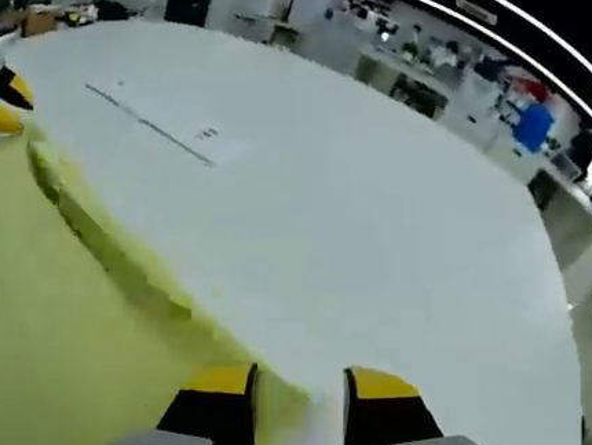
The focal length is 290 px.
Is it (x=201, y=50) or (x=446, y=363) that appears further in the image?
(x=201, y=50)

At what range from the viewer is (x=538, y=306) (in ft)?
0.79

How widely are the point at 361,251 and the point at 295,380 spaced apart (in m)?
0.12

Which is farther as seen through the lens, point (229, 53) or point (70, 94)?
point (229, 53)

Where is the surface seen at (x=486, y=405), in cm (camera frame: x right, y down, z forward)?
(13.1, 12.4, 13.9)

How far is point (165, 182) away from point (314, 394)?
18.2cm

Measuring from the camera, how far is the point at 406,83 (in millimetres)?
3726

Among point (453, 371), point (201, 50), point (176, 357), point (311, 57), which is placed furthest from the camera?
point (311, 57)

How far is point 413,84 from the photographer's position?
3.64m

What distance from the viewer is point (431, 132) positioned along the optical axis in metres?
0.57

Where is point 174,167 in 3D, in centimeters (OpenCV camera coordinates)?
(-10.2, -4.7, 22.8)

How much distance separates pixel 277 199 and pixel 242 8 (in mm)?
2710

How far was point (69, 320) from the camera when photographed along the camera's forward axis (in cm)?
10.8

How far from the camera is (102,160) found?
0.21 meters

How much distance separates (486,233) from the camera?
1.025 feet

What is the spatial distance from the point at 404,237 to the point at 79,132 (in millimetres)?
335

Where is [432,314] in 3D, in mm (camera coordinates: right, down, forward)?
(100, 67, 190)

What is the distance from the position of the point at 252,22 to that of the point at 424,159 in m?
2.62

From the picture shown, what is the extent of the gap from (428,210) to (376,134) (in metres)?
0.18

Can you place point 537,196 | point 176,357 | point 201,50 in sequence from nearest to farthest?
1. point 176,357
2. point 201,50
3. point 537,196

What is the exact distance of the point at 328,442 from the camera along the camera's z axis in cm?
11.0

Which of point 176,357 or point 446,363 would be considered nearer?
point 176,357

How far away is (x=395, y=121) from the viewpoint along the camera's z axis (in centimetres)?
52.6
